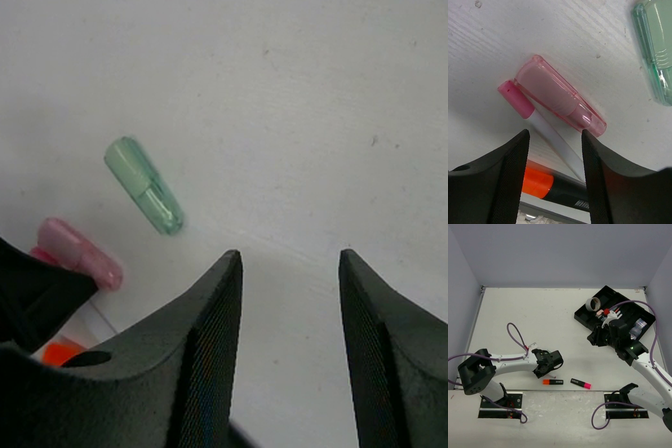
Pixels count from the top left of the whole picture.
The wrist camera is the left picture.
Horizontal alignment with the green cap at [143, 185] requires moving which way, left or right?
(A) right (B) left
(B) left
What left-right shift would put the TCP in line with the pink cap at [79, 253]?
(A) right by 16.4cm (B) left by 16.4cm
(B) left by 16.4cm
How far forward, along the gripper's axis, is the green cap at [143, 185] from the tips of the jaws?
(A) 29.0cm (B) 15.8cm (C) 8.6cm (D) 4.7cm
(B) 15.8cm
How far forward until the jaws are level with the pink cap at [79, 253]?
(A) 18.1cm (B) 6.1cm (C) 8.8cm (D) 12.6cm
(D) 12.6cm
